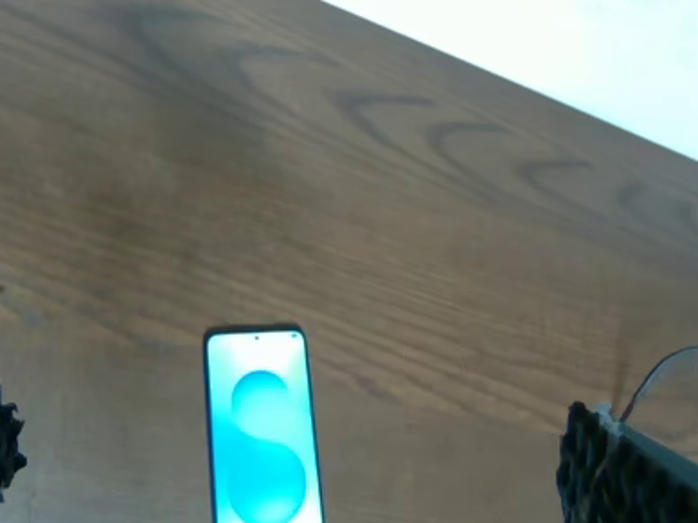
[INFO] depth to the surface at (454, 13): 21.6in
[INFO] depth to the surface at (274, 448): 15.7in
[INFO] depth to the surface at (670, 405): 23.3in
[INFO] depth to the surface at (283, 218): 18.1in
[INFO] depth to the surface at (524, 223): 22.7in
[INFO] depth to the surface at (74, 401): 14.0in
